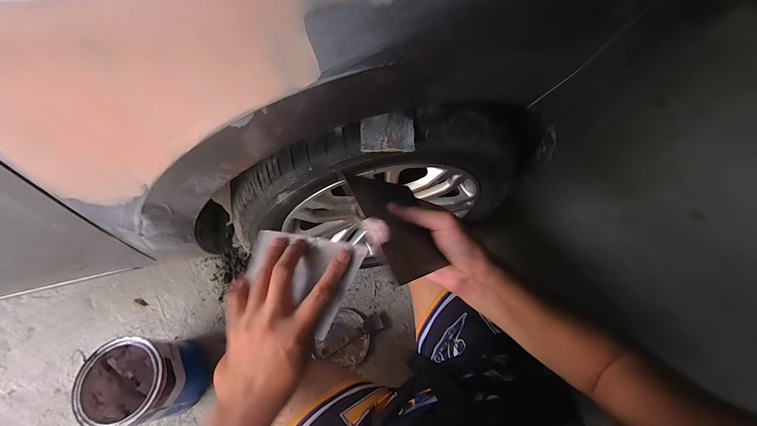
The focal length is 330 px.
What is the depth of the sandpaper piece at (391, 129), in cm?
43.9
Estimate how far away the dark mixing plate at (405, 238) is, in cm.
35.6
